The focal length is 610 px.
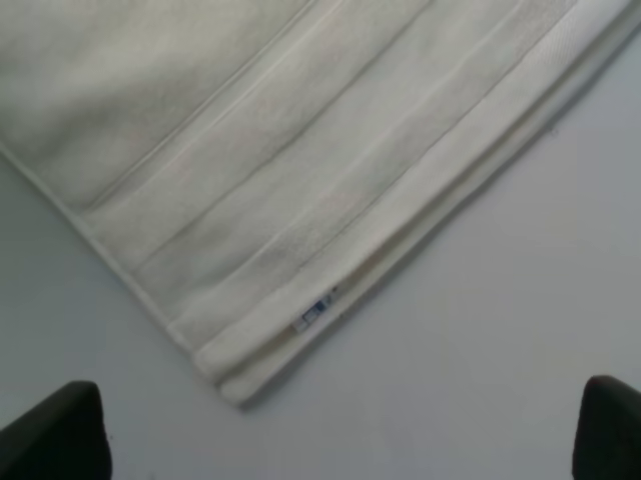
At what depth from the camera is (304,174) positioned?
0.277m

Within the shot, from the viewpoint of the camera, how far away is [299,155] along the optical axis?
0.278m

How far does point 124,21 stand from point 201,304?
0.134m

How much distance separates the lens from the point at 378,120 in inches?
10.87

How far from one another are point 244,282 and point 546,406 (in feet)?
0.475

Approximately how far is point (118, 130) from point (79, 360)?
0.107 meters

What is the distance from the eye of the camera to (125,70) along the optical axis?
0.923 feet

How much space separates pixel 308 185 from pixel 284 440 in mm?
116

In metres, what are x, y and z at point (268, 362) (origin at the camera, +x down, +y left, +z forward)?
(0.054, 0.024, 0.275)

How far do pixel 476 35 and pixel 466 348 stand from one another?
5.51 inches

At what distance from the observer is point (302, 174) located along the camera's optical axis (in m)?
0.277

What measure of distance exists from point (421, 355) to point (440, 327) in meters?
0.015

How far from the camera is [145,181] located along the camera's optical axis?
0.921 ft

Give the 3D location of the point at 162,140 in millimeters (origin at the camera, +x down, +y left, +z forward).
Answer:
(-47, 73, 280)

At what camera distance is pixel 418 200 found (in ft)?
0.901

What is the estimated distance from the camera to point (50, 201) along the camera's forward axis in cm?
28.5

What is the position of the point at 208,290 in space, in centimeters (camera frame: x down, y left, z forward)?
(2.2, 5.2, 27.8)

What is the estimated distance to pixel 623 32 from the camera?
271mm
